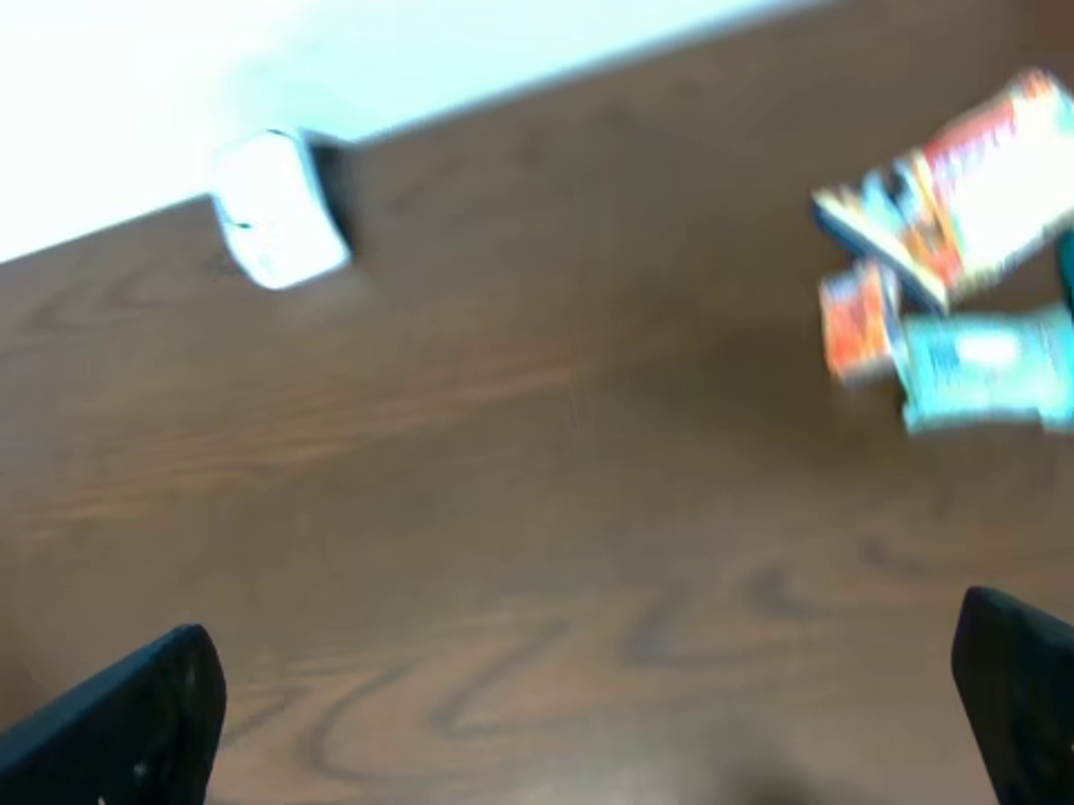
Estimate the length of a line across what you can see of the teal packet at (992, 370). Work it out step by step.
True size ≈ 7.3 cm
Edge pixels: (991, 317), (993, 420)
Size in pixels = sqrt((993 - 991)^2 + (420 - 317)^2) = 103 px
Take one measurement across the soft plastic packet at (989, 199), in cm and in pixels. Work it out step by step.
True size ≈ 11.5 cm
Edge pixels: (949, 129), (1023, 257)
Size in pixels = sqrt((1023 - 949)^2 + (257 - 129)^2) = 148 px
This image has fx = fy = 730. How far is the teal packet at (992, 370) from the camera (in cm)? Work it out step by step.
Distance = focal length * true size / size in pixels = 730 * 7.3 / 103 = 51.7 cm
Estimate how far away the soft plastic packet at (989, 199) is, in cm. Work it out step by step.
Distance = focal length * true size / size in pixels = 730 * 11.5 / 148 = 56.7 cm
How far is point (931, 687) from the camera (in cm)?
44.1
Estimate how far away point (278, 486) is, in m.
0.59
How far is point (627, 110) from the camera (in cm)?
69.7
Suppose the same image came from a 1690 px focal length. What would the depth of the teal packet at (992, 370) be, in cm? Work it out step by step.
Distance = focal length * true size / size in pixels = 1690 * 7.3 / 103 = 119.8 cm
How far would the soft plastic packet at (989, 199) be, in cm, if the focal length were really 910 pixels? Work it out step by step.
Distance = focal length * true size / size in pixels = 910 * 11.5 / 148 = 70.7 cm
